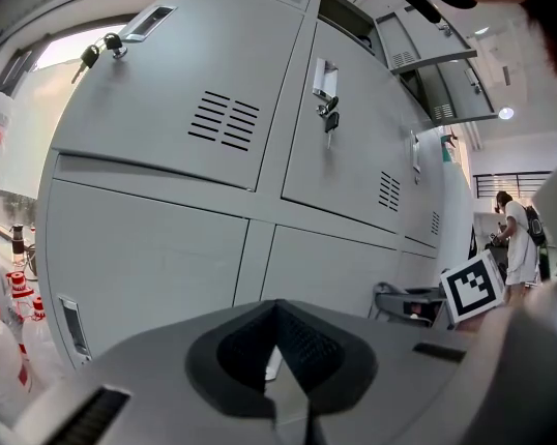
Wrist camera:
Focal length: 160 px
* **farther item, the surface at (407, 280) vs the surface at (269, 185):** The surface at (407, 280)
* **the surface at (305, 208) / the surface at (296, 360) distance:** 6.1 in
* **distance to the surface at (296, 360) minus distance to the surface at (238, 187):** -3.3 in
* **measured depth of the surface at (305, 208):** 7.5 in
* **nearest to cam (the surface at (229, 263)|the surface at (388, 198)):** The surface at (229, 263)
